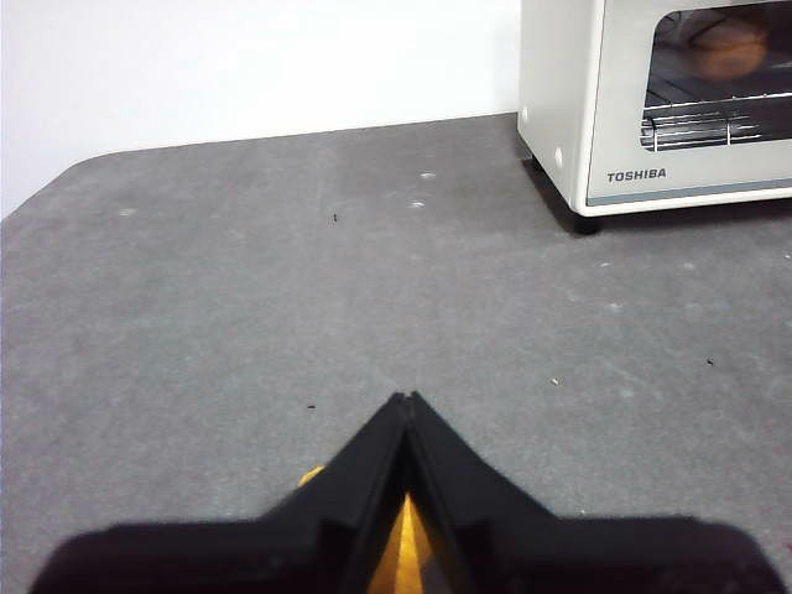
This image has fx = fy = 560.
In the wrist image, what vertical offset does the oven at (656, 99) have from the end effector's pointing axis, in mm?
Up: 63mm

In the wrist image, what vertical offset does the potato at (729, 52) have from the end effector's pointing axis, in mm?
Up: 92mm

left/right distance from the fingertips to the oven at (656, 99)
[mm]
Right: 162mm

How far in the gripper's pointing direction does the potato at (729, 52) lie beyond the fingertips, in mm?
Approx. 281mm

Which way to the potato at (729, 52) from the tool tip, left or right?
Right

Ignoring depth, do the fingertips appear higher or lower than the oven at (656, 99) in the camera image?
Lower

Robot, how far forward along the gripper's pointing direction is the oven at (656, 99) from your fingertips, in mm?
Approx. 285mm

